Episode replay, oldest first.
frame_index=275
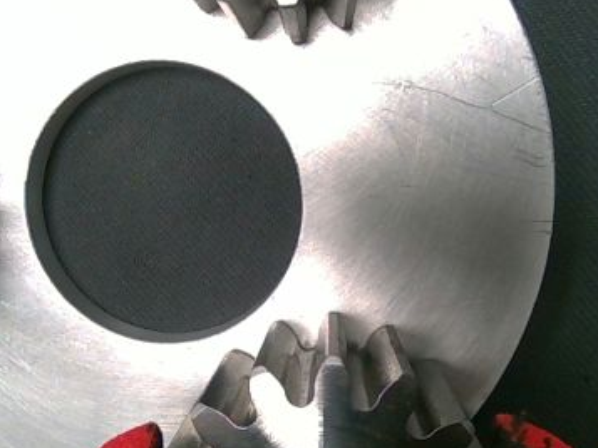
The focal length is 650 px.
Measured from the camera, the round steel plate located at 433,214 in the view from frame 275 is 115 mm away.
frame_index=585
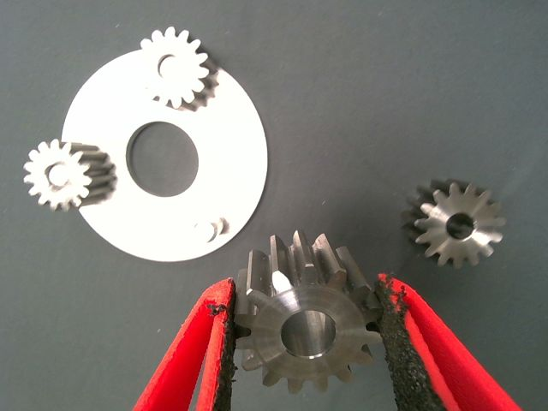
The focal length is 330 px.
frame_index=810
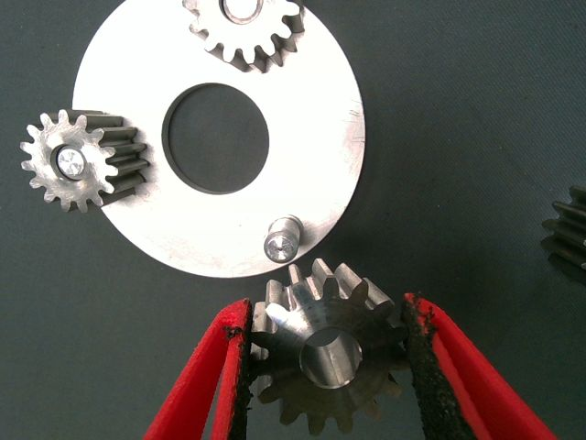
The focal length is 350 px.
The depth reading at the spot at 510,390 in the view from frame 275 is 122 mm.
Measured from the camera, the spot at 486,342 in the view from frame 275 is 117 mm away.
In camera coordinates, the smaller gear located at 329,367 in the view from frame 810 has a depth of 91 mm.
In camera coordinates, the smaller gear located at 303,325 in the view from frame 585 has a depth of 90 mm.
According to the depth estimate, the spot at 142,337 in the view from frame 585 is 239 mm from the camera.
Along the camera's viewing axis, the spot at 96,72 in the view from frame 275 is 114 mm out.
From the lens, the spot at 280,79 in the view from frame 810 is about 155 mm away.
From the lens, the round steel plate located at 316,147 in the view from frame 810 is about 162 mm away.
